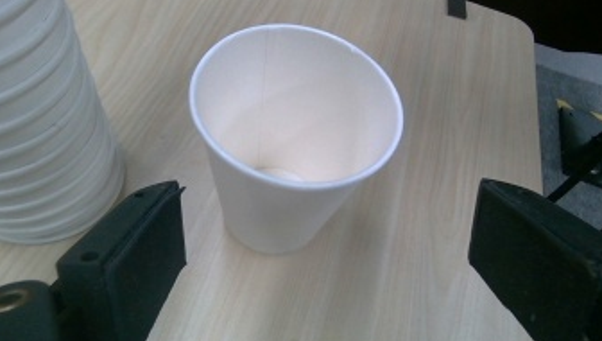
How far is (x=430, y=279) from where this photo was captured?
0.810 ft

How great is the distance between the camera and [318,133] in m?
0.225

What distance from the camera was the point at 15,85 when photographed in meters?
0.137

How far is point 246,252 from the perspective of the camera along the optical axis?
0.772 ft

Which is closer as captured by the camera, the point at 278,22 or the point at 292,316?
the point at 292,316

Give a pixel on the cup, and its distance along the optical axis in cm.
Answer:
[296,131], 23.1 cm

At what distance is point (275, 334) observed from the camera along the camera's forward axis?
0.698ft

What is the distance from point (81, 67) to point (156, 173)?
0.092 m

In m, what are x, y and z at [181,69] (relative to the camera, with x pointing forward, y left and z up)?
(0.305, 0.094, 0.080)

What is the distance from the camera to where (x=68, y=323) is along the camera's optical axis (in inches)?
2.44

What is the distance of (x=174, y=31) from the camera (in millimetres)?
327

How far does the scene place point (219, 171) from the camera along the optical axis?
15.9 centimetres

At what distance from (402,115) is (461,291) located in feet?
0.460

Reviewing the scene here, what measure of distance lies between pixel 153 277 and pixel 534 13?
143.0cm

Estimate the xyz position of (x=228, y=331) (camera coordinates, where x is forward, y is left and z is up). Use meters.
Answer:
(0.209, 0.040, -0.088)

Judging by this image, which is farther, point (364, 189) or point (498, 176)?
point (498, 176)

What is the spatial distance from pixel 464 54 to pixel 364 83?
24.4 cm
